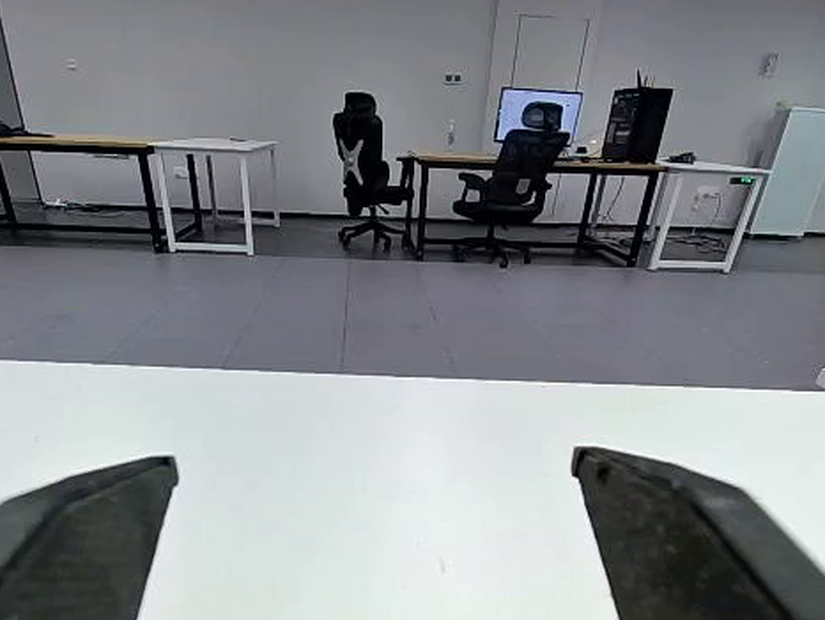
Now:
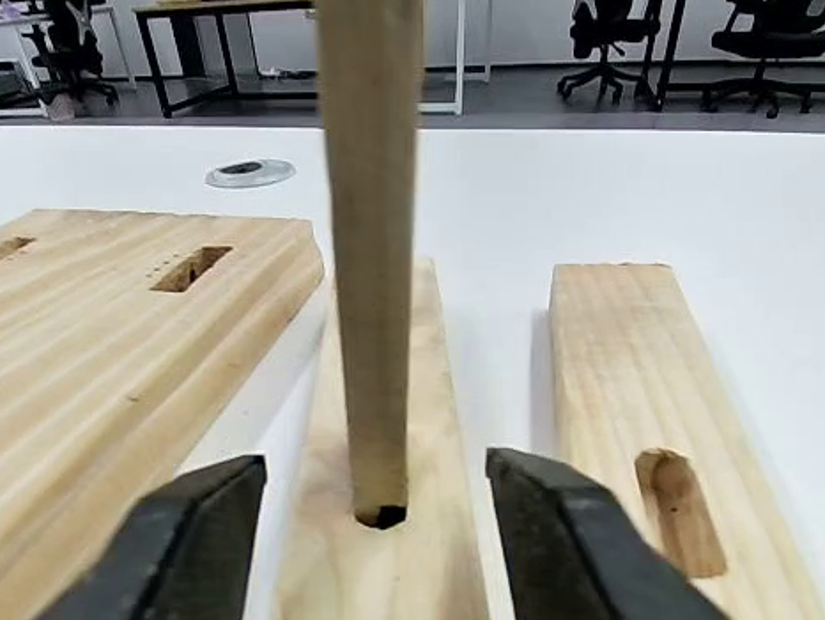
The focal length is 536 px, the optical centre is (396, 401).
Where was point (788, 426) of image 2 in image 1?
out of view
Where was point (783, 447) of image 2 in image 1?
out of view
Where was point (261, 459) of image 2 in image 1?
out of view
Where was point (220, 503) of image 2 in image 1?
on the gripper
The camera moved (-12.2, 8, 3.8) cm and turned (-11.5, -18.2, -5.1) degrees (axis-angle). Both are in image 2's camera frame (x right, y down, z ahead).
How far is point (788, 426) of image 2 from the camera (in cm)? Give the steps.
In image 1: out of view, so can't triangulate
Estimated depth ≈ 15.0 cm
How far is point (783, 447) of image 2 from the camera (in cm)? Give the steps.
In image 1: out of view, so can't triangulate
Estimated depth ≈ 14.4 cm
